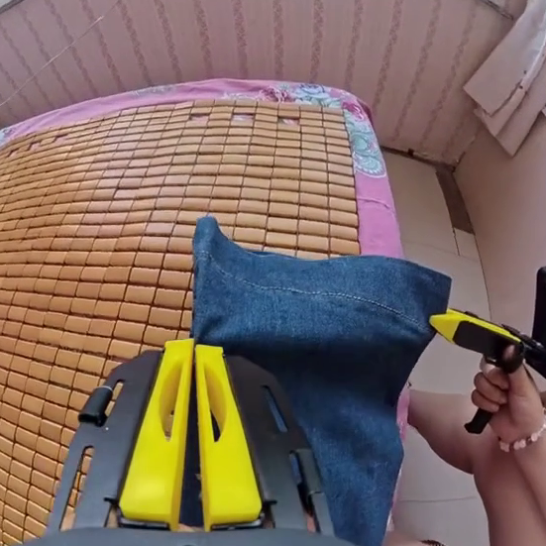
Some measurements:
1. I need to know which is nearer the camera, the bamboo mat @ (66, 251) or the spot at (412, 180). Reply in plain English.
Looks like the bamboo mat @ (66, 251).
2. I need to know which is nearer the camera, the spot at (153, 502) or the spot at (342, 165). Reply in plain English.
Looks like the spot at (153, 502).
3. I need to know which is nearer the camera, the spot at (221, 137) or the spot at (101, 300). Reply in plain English.
Looks like the spot at (101, 300).
4. Distance from the spot at (153, 502) to the spot at (101, 300)? Reply in plain English.
36.1cm
